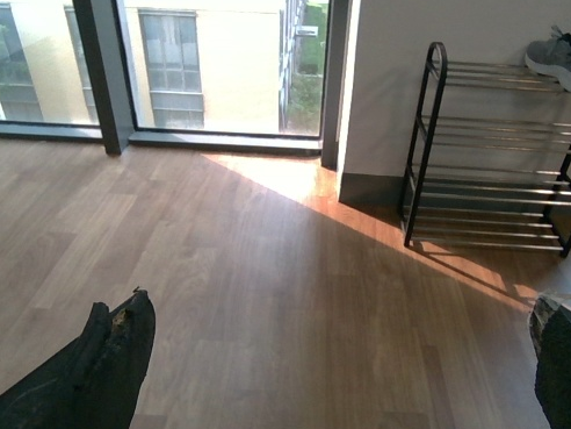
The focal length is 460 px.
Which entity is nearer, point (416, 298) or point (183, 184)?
point (416, 298)

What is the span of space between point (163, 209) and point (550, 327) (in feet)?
4.458

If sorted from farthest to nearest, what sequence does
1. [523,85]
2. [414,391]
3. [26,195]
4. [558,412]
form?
[26,195] > [523,85] > [414,391] > [558,412]

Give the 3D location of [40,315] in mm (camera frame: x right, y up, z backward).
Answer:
(-549, -226, -1045)

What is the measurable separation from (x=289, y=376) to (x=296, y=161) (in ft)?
2.949

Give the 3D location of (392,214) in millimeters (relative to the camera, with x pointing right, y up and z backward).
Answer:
(315, 0, -1353)

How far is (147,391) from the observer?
2.887 ft

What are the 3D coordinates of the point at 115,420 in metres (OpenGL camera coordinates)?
(-0.031, -0.037, -0.085)

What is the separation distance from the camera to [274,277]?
44.47 inches

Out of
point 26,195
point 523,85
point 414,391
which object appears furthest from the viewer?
point 26,195

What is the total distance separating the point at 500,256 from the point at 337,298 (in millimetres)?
467

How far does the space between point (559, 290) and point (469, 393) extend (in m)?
0.411

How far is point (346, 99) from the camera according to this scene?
1.322 meters

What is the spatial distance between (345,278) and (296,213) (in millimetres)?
309

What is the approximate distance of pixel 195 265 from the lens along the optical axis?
3.845 feet

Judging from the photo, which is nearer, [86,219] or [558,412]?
[558,412]

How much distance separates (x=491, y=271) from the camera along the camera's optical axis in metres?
1.141

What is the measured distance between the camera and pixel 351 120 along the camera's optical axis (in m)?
1.270

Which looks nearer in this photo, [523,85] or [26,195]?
[523,85]

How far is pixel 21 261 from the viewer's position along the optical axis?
3.942 ft

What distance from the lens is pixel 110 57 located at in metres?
1.554

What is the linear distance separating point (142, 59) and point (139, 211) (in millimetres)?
620

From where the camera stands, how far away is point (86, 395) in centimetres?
7.6
